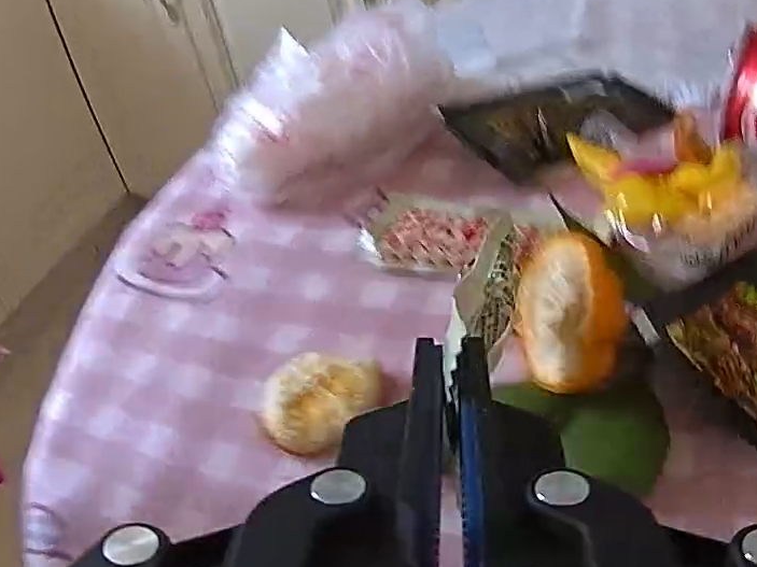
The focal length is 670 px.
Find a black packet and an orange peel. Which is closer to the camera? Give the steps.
Black packet: at (554, 116), depth ≈ 27.3 cm
Orange peel: at (570, 310), depth ≈ 15.2 cm
Compare the depths: 15.2 < 27.3
Closer: orange peel
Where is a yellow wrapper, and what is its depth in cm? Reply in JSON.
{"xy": [672, 186], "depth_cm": 18.5}
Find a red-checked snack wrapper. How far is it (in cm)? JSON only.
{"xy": [422, 236], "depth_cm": 23.7}
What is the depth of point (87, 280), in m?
1.39
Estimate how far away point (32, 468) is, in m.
0.17
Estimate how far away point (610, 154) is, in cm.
23.1
